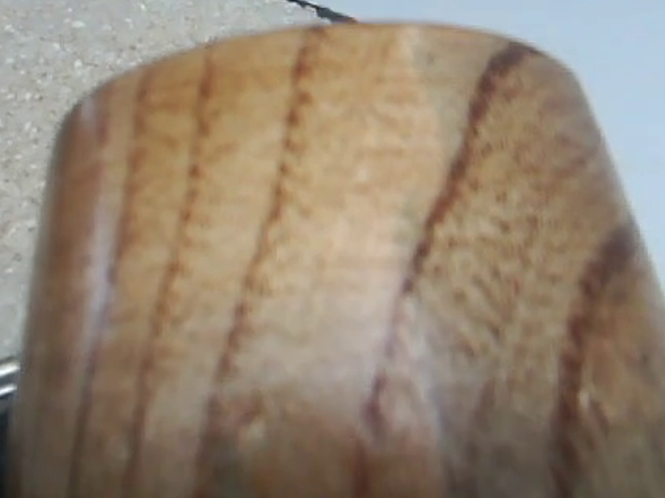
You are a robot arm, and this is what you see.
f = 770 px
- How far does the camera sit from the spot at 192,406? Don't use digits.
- Sixty-five millimetres.
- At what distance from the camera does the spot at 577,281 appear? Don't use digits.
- Seventy-three millimetres.
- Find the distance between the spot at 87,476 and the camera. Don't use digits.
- Sixty-eight millimetres.
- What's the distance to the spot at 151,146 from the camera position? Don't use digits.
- Seventy-five millimetres.
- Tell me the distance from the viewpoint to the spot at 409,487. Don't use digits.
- Sixty-two millimetres.
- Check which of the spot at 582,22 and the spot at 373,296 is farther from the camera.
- The spot at 582,22.
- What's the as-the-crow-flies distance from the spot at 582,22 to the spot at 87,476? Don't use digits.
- Three hundred fifteen millimetres.
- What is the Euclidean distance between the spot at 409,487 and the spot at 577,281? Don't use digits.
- Twenty-six millimetres.
